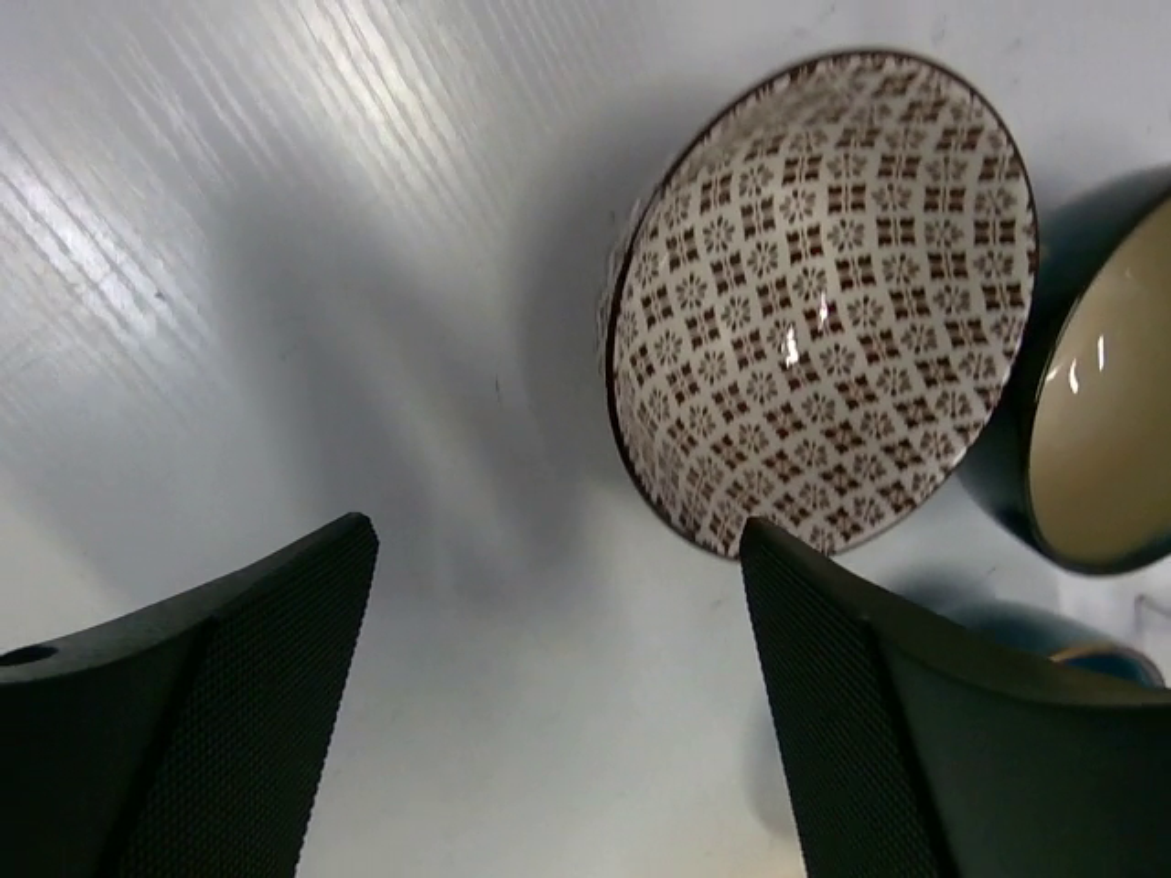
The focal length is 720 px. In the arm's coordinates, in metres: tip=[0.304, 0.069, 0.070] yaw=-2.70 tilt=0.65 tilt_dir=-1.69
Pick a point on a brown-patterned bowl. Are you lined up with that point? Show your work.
Brown-patterned bowl: pixel (818, 291)
Where the gripper would land, going straight down: (480, 434)
Offset right in the picture ≈ 0.099 m
Offset up in the picture ≈ 0.038 m
Picture right, in the arm's axes = (cos(yaw), sin(yaw)) = (cos(-2.70), sin(-2.70)) = (-0.904, -0.427)
Picture up, in the arm's axes = (-sin(yaw), cos(yaw)) = (0.427, -0.904)
Move = offset right * picture right + offset up * picture up = 0.099 * (-0.904, -0.427) + 0.038 * (0.427, -0.904) = (-0.073, -0.077) m
Target = tip + move = (0.304, 0.069) + (-0.073, -0.077) = (0.231, -0.008) m
Length of the move = sqrt((-0.073)^2 + (-0.077)^2) = 0.106 m
Lined up (within 0.02 m)? 0.106 >= 0.02, so no
